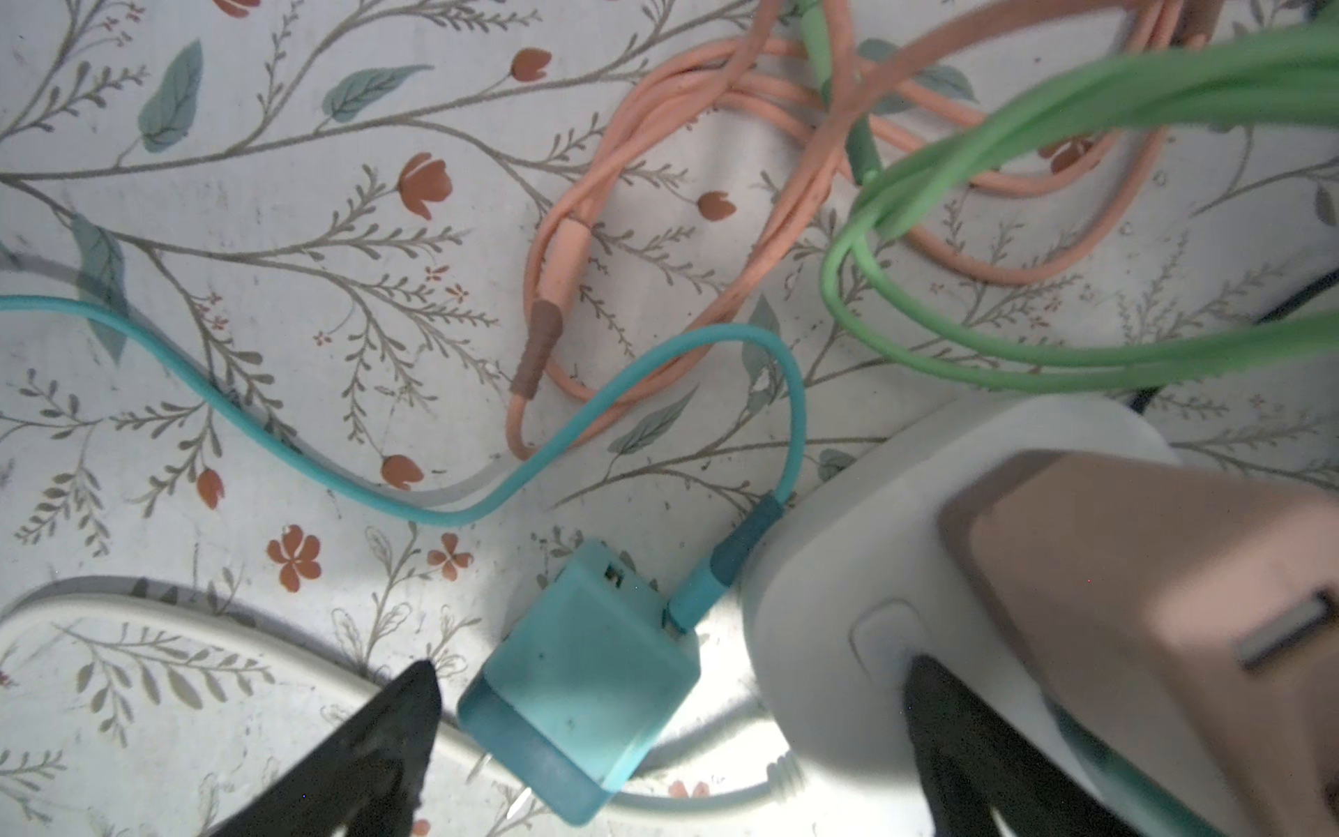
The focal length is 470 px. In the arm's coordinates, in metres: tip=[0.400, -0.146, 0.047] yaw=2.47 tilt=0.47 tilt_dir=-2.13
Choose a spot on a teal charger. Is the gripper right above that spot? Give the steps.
Teal charger: pixel (574, 695)
Spot straight below the gripper: (669, 657)
Gap right in the image ≈ -0.021 m
Gap up in the image ≈ -0.008 m
Image right, in the arm's axes = (cos(yaw), sin(yaw)) = (cos(2.47), sin(2.47)) = (-0.783, 0.622)
Image up, in the arm's axes = (-sin(yaw), cos(yaw)) = (-0.622, -0.783)
Move = gap right · image right + gap up · image up = -0.021 · (-0.783, 0.622) + (-0.008) · (-0.622, -0.783) = (0.021, -0.007) m
New position = tip + move = (0.400, -0.146) + (0.021, -0.007) = (0.421, -0.153) m
Length of the move = √(0.021² + (-0.007)²) = 0.022 m
Lined up (within 0.02 m)? 0.022 ≥ 0.02, so no
